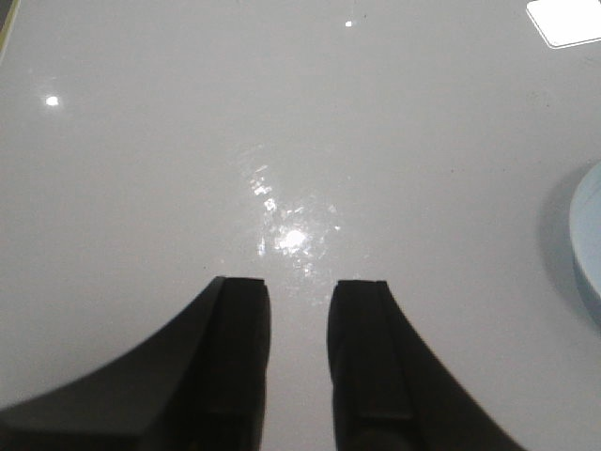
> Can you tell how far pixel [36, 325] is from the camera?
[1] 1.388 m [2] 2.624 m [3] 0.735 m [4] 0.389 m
[4]
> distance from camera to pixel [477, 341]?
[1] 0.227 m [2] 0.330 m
[2]
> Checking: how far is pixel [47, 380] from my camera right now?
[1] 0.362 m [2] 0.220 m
[1]
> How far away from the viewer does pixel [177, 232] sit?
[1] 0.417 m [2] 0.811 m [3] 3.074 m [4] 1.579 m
[1]
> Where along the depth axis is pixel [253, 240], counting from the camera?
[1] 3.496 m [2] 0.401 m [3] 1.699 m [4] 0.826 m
[2]
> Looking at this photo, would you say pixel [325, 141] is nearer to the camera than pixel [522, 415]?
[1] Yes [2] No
[2]
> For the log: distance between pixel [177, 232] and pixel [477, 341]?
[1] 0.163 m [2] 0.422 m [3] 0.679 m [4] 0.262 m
[4]
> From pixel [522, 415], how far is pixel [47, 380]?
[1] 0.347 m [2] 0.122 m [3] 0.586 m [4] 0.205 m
[1]
